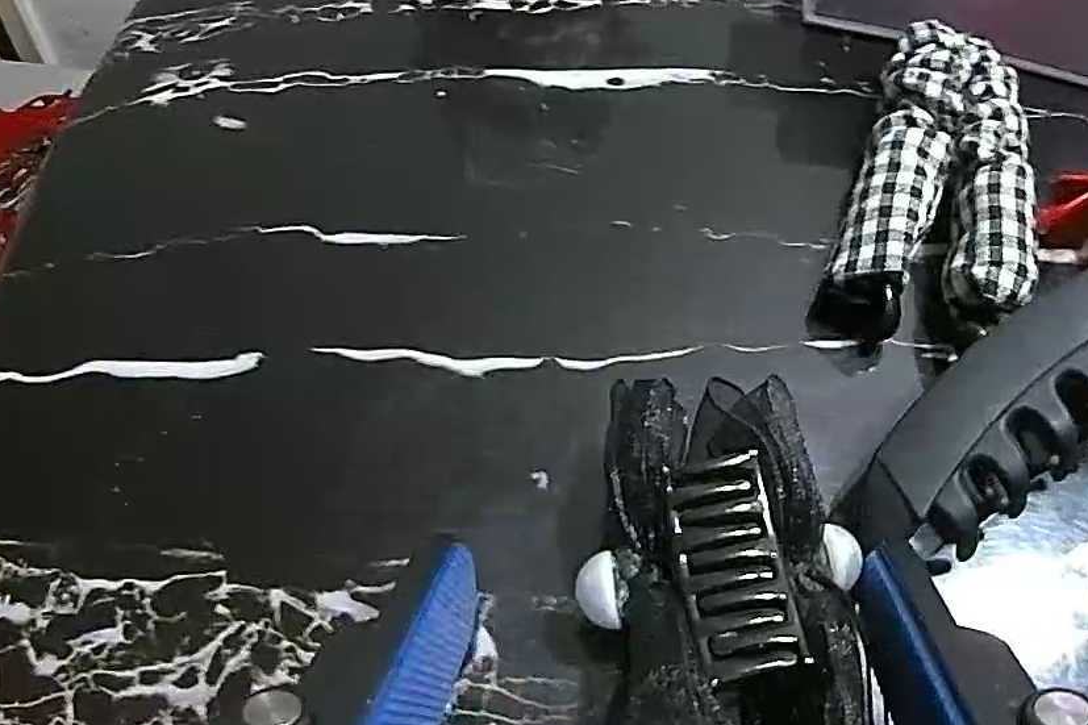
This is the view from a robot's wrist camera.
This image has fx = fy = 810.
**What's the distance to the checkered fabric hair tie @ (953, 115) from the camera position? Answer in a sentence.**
The camera is 6.6 inches from the checkered fabric hair tie @ (953, 115).

